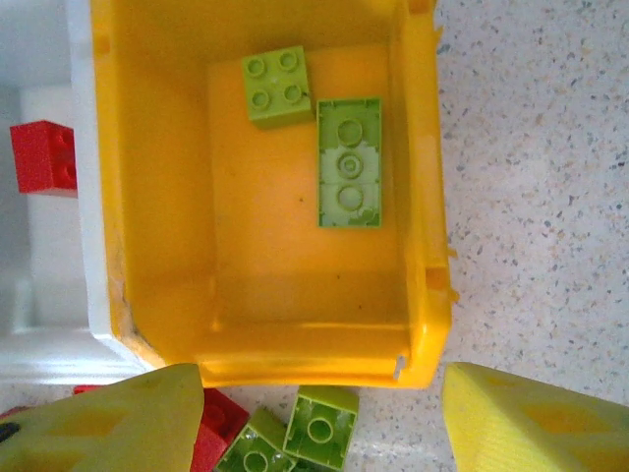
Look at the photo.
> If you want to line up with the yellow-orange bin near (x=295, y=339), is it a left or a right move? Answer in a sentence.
With the gripper as reference, the yellow-orange bin near (x=295, y=339) sits to the left.
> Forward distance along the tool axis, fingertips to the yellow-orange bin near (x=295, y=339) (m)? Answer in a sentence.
Looking down the gripper's axis, the fingertips are behind the yellow-orange bin near (x=295, y=339) by 0.072 metres.
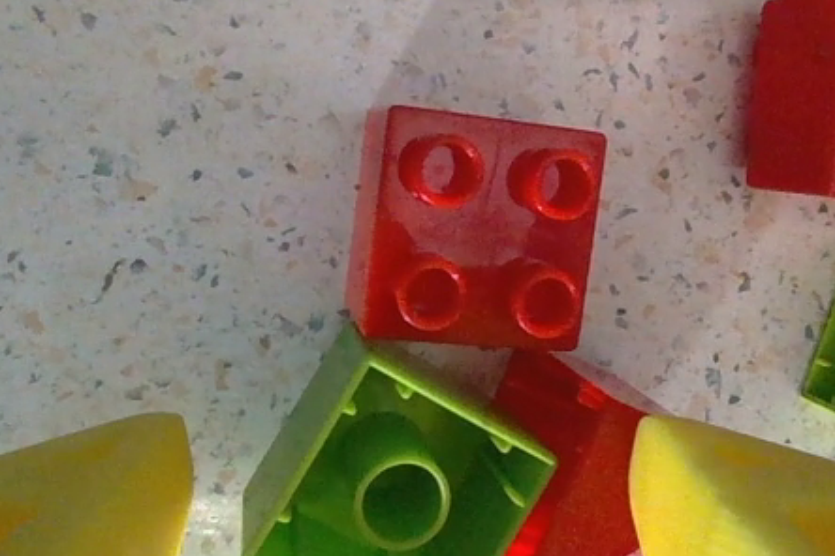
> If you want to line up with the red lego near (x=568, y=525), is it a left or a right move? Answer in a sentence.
With the gripper as reference, the red lego near (x=568, y=525) sits to the right.
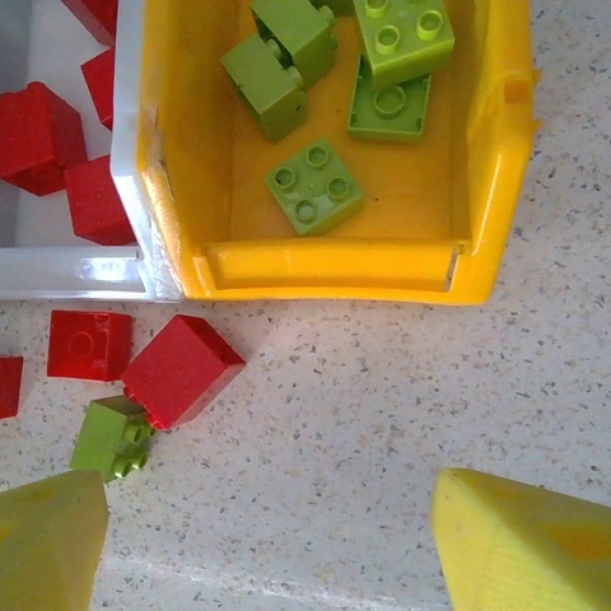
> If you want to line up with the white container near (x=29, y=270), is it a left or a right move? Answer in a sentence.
With the gripper as reference, the white container near (x=29, y=270) sits to the left.
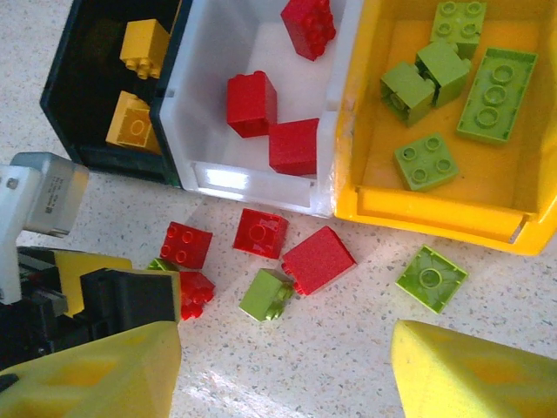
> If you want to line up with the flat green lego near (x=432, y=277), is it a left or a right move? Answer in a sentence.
With the gripper as reference, the flat green lego near (x=432, y=277) sits to the right.
